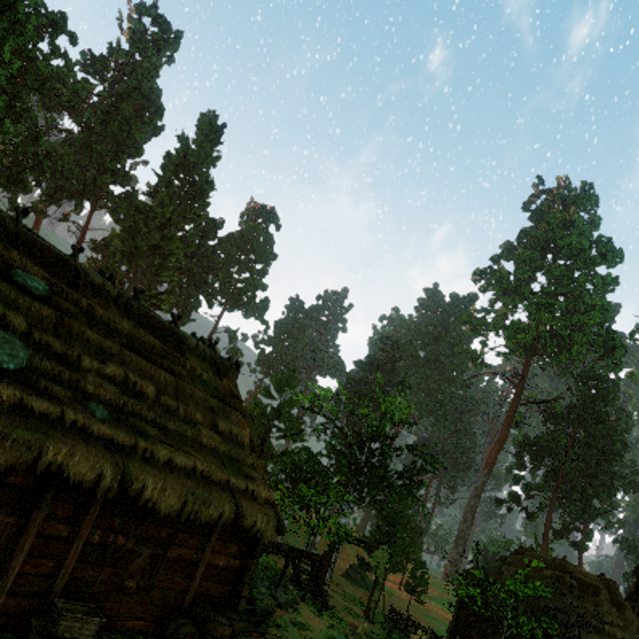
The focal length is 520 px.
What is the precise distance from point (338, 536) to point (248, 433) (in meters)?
12.0

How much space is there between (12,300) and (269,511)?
9.13 m

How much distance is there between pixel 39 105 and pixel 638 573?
6096 centimetres

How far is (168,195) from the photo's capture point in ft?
173

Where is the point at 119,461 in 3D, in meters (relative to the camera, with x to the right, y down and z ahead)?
(-4.21, 2.99, 10.20)

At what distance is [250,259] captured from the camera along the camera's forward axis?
2450 inches

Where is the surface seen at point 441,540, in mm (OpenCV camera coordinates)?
(17194, 32134, 75464)

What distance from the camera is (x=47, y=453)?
859 centimetres

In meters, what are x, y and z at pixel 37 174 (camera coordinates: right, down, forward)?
(-23.73, -12.06, 41.27)

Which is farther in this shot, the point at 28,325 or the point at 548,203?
the point at 548,203

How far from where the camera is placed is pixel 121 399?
37.4ft

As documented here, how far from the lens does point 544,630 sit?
904 inches

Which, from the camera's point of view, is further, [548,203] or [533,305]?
[548,203]

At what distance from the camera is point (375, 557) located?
26.8m

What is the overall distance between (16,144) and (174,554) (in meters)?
37.1

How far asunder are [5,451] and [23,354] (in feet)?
6.49

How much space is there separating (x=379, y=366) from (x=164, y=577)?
5548 centimetres

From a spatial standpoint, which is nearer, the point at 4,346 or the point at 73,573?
the point at 4,346

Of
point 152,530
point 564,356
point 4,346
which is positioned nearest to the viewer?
point 4,346

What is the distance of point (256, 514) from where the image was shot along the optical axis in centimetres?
1395

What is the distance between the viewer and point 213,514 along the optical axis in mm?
12501

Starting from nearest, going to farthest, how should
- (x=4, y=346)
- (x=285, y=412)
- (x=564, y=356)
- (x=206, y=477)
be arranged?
1. (x=4, y=346)
2. (x=206, y=477)
3. (x=285, y=412)
4. (x=564, y=356)

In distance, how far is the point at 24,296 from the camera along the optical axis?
34.2 feet
